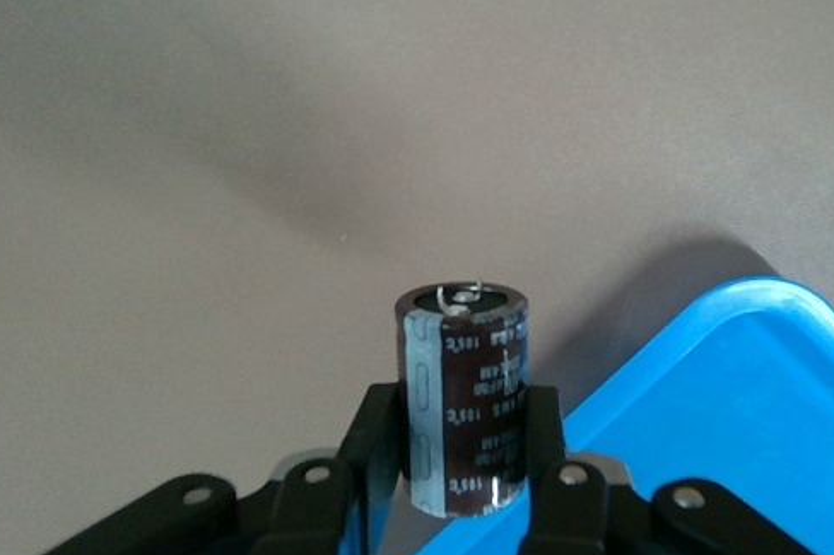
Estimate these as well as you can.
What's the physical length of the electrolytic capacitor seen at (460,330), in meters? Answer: 0.052
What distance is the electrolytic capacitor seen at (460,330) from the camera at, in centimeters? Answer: 13.7
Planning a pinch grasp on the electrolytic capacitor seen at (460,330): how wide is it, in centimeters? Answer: 2.7
